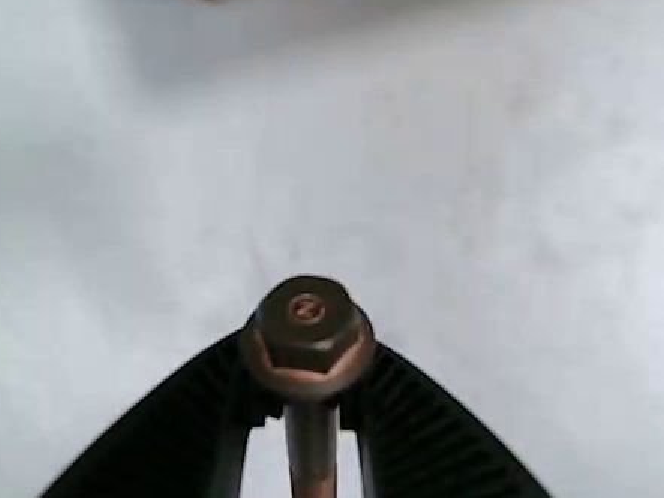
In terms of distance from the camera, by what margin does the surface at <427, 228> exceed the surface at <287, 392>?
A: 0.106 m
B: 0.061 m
A
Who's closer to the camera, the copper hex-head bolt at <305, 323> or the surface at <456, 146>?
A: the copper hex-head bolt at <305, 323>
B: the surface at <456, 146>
A
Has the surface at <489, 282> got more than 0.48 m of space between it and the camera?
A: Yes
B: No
B
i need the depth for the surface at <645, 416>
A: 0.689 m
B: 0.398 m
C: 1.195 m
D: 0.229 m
D
